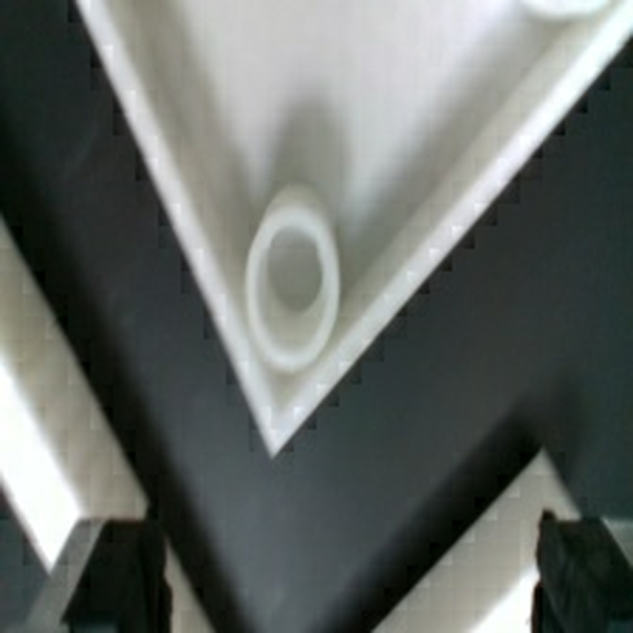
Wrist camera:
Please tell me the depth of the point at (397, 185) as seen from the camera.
The camera is 17.6 centimeters from the point at (397, 185).
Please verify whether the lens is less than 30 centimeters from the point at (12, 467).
yes
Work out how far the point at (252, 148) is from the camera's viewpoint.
Estimated at 17.2 centimeters.
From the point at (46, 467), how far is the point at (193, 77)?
It comes to 9.9 centimeters.
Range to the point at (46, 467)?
It's about 16.7 centimeters away.
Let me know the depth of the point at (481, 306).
The point at (481, 306) sits about 18.8 centimeters away.
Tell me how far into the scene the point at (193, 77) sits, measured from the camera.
16.6 centimeters, roughly.
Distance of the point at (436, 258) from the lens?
Around 15.2 centimeters.
